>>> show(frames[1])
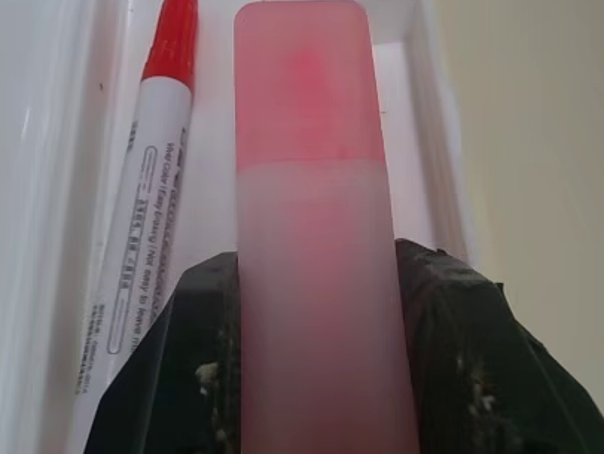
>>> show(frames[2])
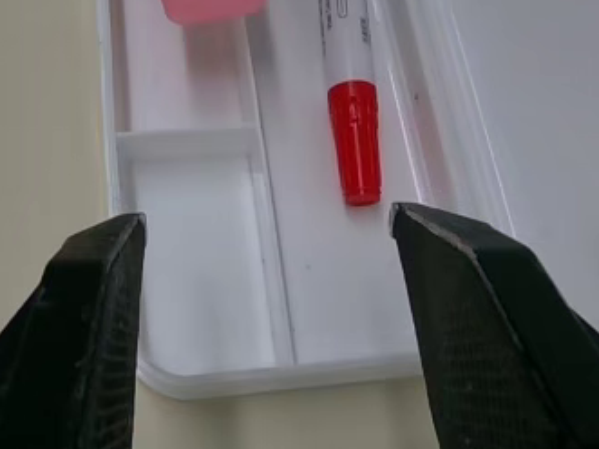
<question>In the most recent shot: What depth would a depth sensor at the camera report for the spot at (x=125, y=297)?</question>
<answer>Close to 9.0 cm.</answer>
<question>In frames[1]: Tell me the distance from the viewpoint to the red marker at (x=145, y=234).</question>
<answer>Roughly 12.9 cm.</answer>
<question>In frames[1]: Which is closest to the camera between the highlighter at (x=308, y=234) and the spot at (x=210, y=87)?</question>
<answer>The highlighter at (x=308, y=234) is closer.</answer>
